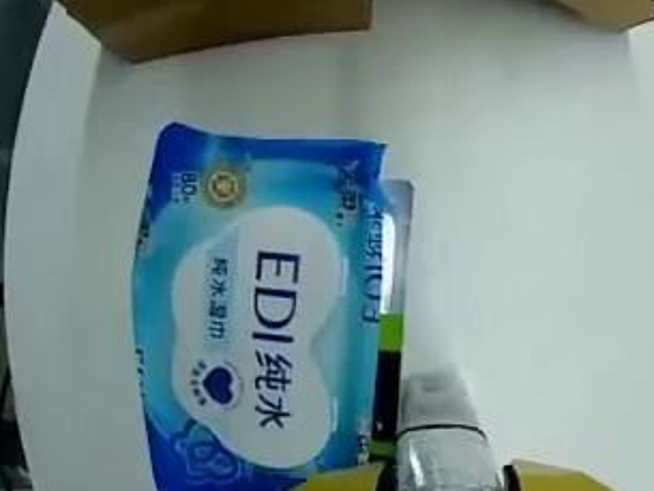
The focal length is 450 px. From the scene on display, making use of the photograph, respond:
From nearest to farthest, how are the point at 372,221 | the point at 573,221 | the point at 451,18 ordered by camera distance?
the point at 372,221 < the point at 573,221 < the point at 451,18

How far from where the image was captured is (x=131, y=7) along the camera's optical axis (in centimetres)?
19.0

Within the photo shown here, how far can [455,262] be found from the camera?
8.11 inches

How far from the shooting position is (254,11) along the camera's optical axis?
206 millimetres

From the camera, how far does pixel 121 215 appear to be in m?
0.246

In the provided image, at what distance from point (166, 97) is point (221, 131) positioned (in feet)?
0.158

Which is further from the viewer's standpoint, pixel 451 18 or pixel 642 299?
pixel 451 18

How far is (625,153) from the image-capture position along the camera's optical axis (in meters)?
0.193

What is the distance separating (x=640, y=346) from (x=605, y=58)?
159mm

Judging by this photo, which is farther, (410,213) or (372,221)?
(410,213)

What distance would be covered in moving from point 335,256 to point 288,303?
0.027 m

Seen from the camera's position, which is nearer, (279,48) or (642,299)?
(642,299)

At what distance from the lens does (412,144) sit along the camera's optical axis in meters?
0.215

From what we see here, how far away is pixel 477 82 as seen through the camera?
8.32 inches

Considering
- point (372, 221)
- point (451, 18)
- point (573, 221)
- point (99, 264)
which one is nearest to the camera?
point (372, 221)

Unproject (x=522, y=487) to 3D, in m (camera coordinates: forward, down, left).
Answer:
(0.082, 0.054, -0.040)

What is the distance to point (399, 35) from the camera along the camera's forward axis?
0.222 metres

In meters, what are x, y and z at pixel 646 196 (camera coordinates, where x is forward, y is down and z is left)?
(0.189, -0.028, -0.161)

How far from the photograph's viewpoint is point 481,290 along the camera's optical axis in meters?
0.203

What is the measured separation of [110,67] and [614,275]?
326 mm

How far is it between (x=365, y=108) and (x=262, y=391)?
143 millimetres

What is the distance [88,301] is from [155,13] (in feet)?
0.534

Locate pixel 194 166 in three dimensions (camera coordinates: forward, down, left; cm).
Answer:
(18.5, -3.3, 5.8)
